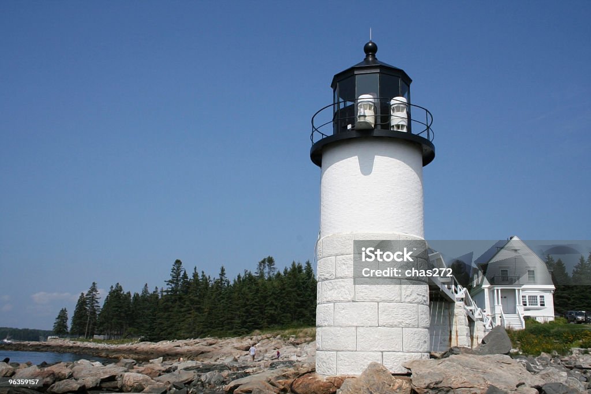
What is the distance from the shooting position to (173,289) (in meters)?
73.8

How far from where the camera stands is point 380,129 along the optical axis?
421 inches

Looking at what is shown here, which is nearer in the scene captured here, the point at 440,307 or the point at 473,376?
the point at 473,376

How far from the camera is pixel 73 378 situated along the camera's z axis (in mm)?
16672

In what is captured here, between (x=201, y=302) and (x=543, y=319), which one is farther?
(x=201, y=302)

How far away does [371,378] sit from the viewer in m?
9.30

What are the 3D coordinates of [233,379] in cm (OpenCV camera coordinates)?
(-238, 699, 1934)

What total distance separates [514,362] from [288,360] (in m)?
25.2

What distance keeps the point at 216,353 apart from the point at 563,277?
27.7m

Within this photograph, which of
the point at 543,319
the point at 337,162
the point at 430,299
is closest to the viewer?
the point at 337,162

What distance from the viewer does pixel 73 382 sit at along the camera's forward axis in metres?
15.6

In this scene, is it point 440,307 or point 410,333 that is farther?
point 440,307

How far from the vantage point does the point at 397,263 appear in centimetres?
1035

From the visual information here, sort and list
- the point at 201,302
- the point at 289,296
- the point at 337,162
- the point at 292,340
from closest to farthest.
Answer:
the point at 337,162
the point at 292,340
the point at 289,296
the point at 201,302

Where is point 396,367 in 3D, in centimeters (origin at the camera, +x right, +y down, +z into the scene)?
(199, 336, 997)

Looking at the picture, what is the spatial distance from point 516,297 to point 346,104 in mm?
30761

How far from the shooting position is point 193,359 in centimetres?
4378

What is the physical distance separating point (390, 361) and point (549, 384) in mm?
2966

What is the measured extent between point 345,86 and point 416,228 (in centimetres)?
373

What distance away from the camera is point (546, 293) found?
37375mm

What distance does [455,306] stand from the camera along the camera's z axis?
19.2m

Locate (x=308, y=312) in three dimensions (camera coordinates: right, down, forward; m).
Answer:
(1.51, 13.41, 58.66)

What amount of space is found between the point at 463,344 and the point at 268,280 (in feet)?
204
